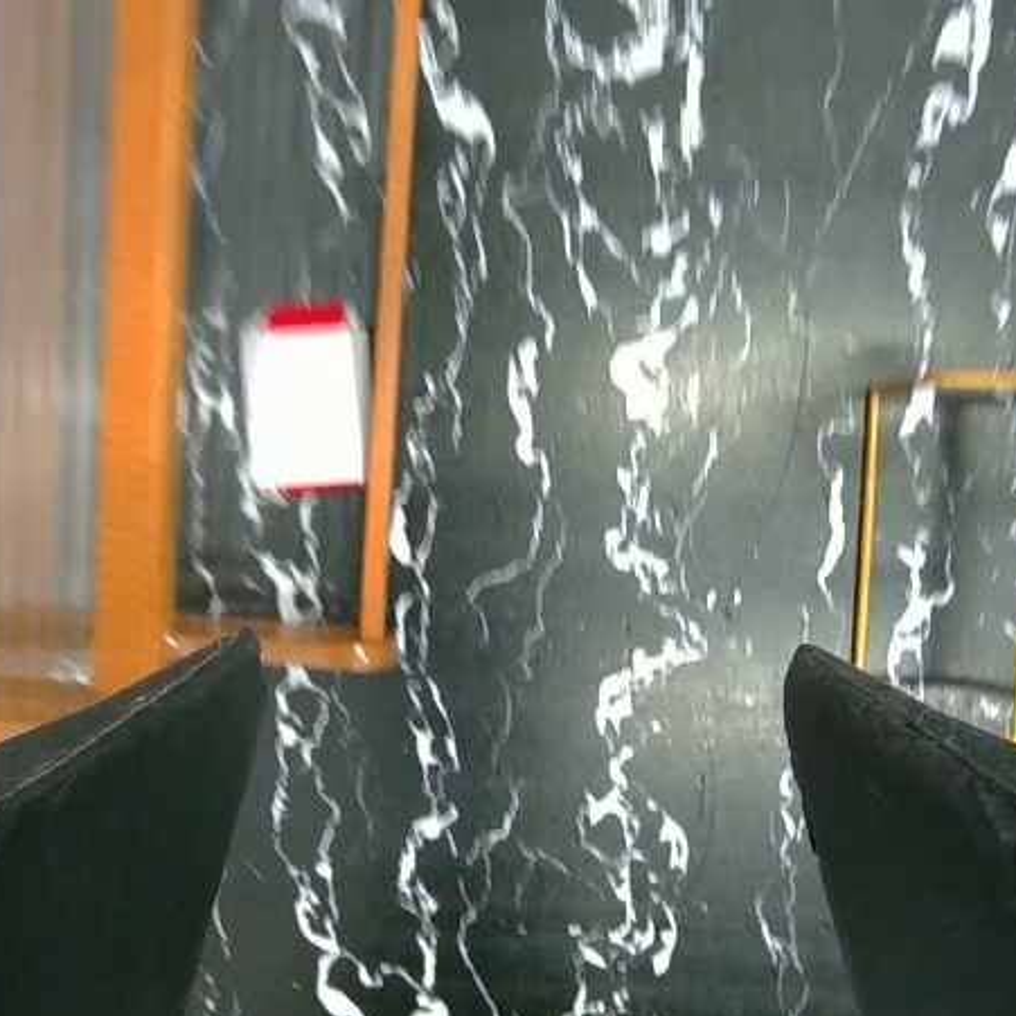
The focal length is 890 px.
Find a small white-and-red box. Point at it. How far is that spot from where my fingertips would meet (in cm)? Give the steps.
Where the fingertips would meet: pixel (517, 659), depth: about 14.9 cm
Small white-and-red box: pixel (302, 350), depth: about 37.6 cm
Forward = object depth - fingertip depth = 37.6 - 14.9 = 22.7 cm
Right of the fingertips: about -9.4 cm
Down from the fingertips: about -10.3 cm
Straight-line distance = sqrt(forward^2 + right^2 + down^2) = sqrt(22.7^2 + (-9.4)^2 + (-10.3)^2) = 26.6 cm
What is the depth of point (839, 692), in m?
0.12
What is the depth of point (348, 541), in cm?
40.5
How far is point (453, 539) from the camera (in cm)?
40.5
